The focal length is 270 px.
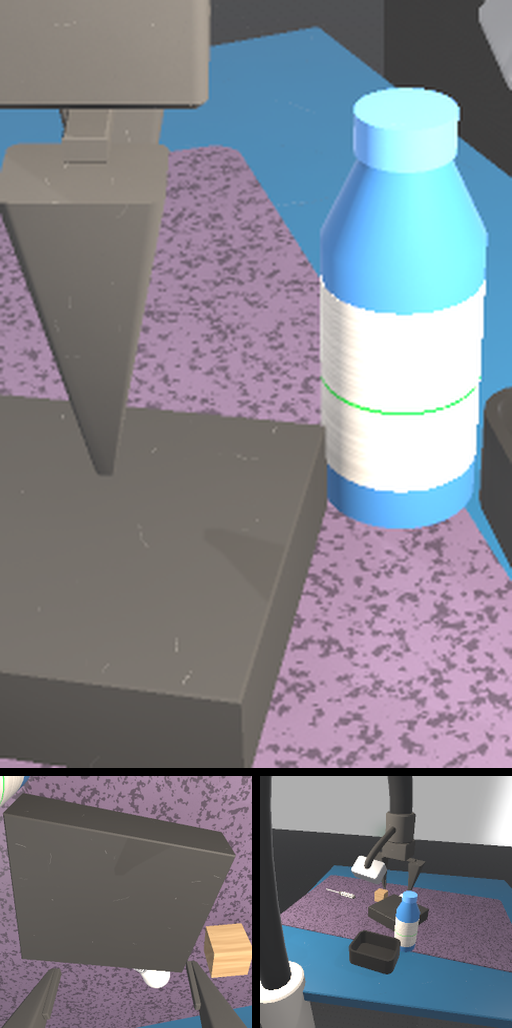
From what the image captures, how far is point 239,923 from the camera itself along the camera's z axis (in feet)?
0.74

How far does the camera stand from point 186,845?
0.485ft

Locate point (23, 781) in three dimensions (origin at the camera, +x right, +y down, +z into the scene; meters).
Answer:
(-0.053, -0.063, 0.149)

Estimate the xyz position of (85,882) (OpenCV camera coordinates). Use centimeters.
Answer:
(-2.4, -1.1, 16.3)

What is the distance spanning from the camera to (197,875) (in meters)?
0.16

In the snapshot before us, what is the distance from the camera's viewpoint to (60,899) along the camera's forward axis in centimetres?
17.1

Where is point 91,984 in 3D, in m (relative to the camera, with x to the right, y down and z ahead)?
(-0.036, 0.086, 0.283)

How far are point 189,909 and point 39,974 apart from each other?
173mm

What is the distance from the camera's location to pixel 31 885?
16.5 centimetres

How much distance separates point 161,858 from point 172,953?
3.28 inches

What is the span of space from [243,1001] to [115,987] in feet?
0.51

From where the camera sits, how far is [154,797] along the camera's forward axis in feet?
0.54

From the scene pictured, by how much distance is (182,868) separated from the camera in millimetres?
155

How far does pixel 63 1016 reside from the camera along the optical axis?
0.32 meters

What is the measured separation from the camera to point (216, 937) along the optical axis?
8.56 inches
